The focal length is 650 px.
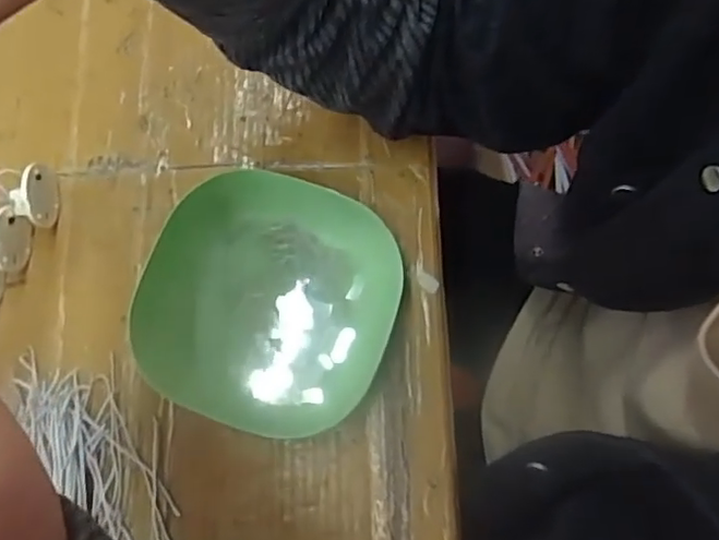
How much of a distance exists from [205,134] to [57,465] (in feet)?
0.707

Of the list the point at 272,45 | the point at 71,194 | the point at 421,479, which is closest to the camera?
the point at 272,45

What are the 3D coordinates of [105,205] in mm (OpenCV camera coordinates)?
(-161, -41, 411)

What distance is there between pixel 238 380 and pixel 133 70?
221mm

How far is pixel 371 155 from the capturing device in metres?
0.417

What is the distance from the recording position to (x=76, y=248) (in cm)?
40.6

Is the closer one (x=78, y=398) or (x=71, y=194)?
(x=78, y=398)

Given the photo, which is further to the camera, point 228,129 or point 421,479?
point 228,129

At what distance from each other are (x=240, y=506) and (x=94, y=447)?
0.291 ft

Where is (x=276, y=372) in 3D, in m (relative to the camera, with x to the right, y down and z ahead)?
(-0.049, 0.060, 0.382)

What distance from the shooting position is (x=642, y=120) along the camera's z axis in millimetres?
297

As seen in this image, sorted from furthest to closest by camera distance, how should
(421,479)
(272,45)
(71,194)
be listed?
(71,194), (421,479), (272,45)

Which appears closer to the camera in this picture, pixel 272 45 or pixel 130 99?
pixel 272 45

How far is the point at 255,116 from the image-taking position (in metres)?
0.425

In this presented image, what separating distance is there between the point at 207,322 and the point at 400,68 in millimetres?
176

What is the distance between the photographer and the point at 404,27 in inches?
12.60

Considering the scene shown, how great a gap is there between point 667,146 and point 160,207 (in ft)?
0.933

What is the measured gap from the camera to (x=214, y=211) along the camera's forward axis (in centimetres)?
38.4

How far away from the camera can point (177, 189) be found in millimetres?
410

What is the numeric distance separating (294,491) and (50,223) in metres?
0.220

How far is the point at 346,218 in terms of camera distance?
1.268ft

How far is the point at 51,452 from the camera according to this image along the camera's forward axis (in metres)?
0.354

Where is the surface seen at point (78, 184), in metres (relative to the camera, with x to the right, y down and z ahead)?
(-0.180, -0.054, 0.414)
